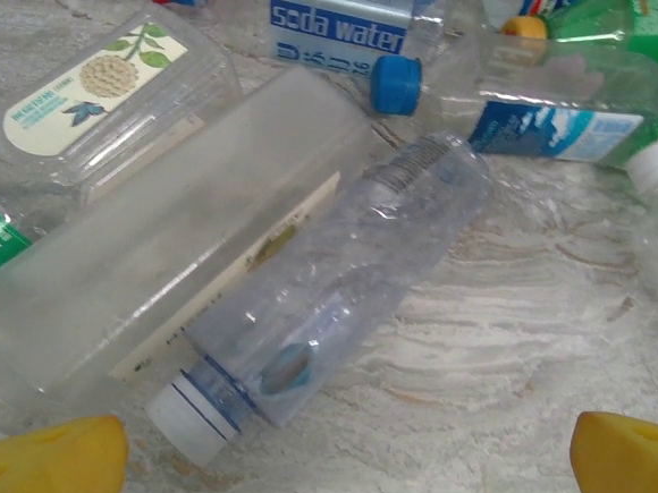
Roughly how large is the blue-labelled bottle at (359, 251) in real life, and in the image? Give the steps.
Physical size ~ 18.0 cm
Opposite edges: (170, 441), (466, 145)
Size in the image = sqrt((466 - 170)**2 + (441 - 145)**2) = 419 px
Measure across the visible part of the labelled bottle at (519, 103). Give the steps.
Physical size ~ 6.4 cm
Opposite edges: (515, 154), (525, 39)
Size in the image = sqrt((525 - 515)**2 + (154 - 39)**2) = 115 px
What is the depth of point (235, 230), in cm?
16.9
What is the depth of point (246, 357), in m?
0.16
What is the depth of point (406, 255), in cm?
19.1
